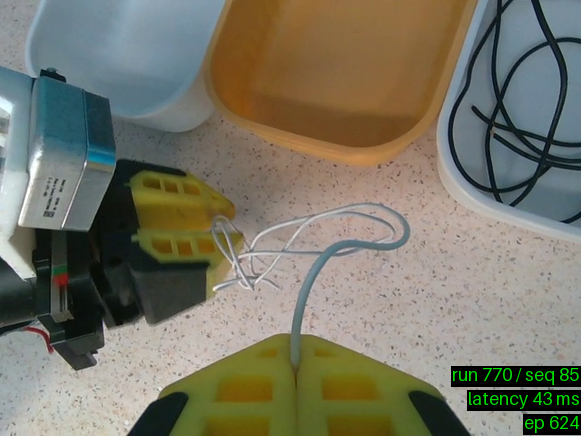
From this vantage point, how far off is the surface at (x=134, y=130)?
0.332 m.

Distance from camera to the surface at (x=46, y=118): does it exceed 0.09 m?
Yes.

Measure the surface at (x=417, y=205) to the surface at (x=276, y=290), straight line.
0.127 m.

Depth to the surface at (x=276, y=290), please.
0.282 m.

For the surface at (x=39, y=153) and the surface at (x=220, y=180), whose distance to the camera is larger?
The surface at (x=220, y=180).

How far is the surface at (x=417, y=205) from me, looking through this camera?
0.269 m.

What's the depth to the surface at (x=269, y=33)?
0.303 m.

